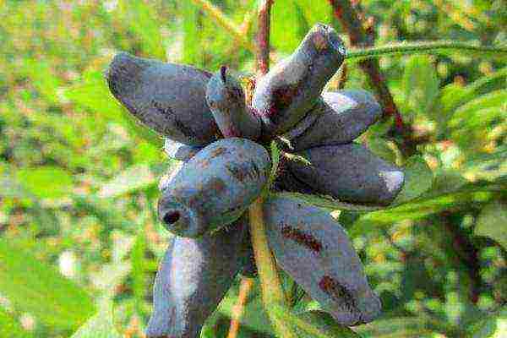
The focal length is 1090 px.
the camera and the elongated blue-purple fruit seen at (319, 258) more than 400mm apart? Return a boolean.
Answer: false
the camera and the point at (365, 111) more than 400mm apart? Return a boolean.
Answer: false
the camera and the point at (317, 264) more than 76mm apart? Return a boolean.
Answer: true
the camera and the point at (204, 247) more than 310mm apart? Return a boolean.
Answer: false
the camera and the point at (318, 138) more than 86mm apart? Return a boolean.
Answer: true
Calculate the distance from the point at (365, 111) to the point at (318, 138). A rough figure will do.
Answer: 1cm
